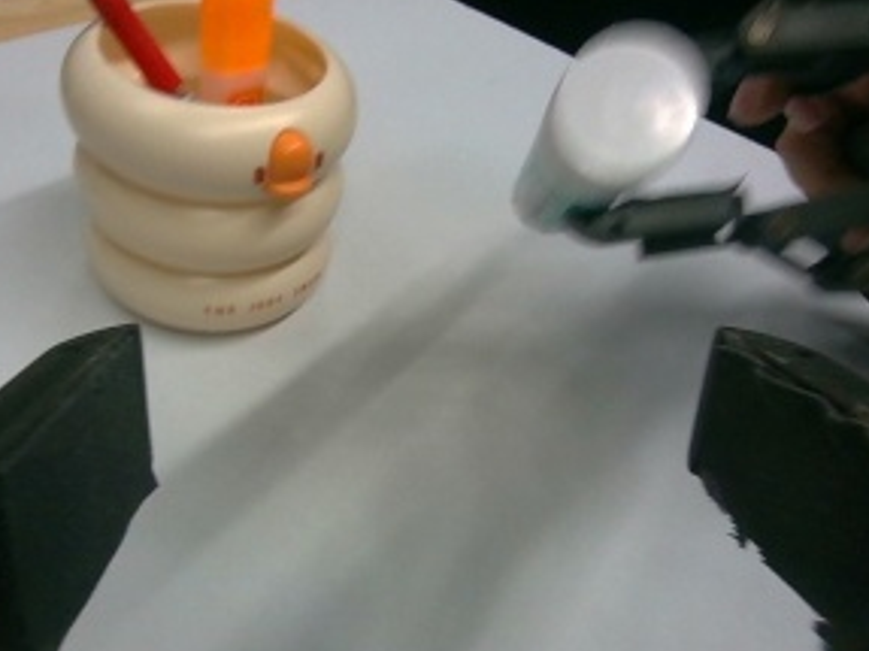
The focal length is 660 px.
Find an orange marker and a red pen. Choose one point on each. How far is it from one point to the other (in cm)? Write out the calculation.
Orange marker: pixel (237, 7), depth ≈ 23.3 cm
Red pen: pixel (149, 59), depth ≈ 23.0 cm
Gap in the image plane ≈ 3.6 cm
Depth gap = 23.3 - 23.0 = 0.3 cm
Total distance = √(gap in the image plane² + depth gap²) = √(3.6² + 0.3²) = 3.6 cm
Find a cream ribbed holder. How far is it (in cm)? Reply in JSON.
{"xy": [210, 177], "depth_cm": 20.8}
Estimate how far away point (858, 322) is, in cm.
36.3
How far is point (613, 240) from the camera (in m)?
0.164
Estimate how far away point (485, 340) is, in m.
0.299
